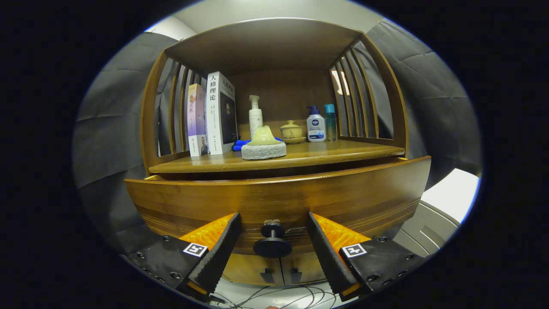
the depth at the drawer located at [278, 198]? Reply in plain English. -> 14.3 cm from the camera.
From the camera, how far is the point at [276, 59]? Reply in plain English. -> That's 38.2 cm.
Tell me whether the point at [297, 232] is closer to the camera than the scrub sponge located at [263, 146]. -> yes
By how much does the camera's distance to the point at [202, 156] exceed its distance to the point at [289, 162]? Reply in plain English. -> 12.5 cm more distance.
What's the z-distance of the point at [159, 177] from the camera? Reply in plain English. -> It's roughly 19.9 cm from the lens.
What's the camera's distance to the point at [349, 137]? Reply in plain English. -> 42.7 cm.
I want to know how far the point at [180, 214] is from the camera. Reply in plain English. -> 14.8 cm or so.
